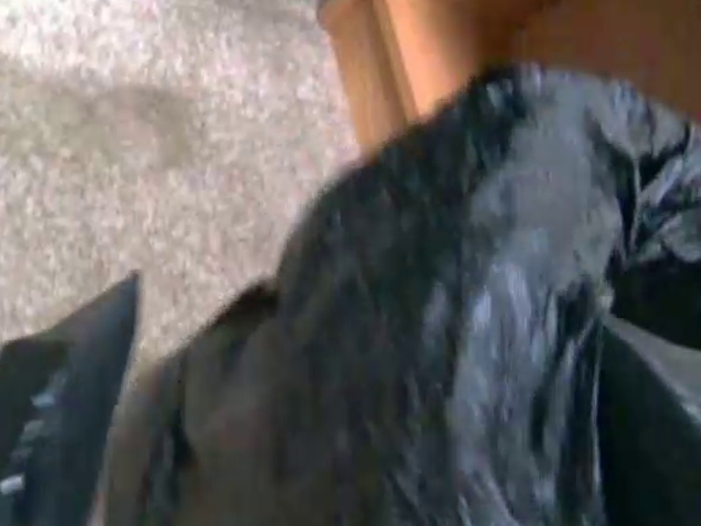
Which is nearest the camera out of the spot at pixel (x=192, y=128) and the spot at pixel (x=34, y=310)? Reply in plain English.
The spot at pixel (x=34, y=310), I think.
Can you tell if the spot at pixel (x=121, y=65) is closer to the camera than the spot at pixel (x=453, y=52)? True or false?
True.
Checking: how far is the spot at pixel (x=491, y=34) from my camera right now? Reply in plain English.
Somewhere near 0.731 m.
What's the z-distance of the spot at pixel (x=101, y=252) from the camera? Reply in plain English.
Maybe 0.358 m.
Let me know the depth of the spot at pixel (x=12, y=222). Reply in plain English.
Close to 0.320 m.
